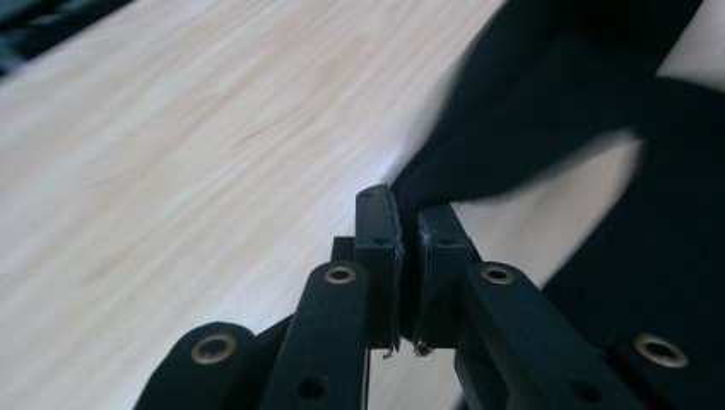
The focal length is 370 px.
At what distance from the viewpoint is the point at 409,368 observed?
16.5cm

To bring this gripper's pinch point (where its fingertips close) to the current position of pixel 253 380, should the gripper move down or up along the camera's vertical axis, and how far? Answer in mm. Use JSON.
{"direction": "down", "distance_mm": 20}

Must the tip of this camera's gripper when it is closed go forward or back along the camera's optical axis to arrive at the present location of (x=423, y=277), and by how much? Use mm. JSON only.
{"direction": "back", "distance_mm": 30}

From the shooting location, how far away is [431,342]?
0.277 feet

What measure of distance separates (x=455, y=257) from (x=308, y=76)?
240 mm

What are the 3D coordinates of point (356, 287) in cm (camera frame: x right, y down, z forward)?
(-0.1, 1.6, 7.1)

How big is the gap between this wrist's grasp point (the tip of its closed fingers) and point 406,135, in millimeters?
138

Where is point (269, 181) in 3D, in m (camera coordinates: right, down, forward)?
(-0.059, -0.015, 0.233)

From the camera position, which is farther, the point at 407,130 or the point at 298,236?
the point at 407,130

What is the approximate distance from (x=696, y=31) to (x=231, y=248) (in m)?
0.340

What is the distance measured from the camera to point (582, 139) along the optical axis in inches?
8.23

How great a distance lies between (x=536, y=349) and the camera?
55 millimetres

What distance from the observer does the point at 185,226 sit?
0.222 meters

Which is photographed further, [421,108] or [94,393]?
[421,108]

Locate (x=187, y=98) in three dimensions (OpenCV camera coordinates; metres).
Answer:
(-0.137, -0.084, 0.287)

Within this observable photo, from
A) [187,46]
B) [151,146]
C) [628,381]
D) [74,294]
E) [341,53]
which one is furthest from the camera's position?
[187,46]

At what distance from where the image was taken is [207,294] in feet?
0.645

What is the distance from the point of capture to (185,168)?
247mm

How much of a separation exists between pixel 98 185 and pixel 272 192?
0.412 feet

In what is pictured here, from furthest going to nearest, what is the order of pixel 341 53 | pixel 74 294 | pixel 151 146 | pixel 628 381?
1. pixel 341 53
2. pixel 151 146
3. pixel 74 294
4. pixel 628 381

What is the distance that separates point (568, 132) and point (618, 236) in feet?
0.207

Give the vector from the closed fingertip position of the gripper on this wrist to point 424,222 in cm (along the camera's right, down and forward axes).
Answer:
(0.6, -0.3, -2.0)

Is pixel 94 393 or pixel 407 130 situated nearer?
pixel 94 393

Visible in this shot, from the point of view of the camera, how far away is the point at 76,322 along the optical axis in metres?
0.197

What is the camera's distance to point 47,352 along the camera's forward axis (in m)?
0.189

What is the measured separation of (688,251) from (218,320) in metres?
0.231

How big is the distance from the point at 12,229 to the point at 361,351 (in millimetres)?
289
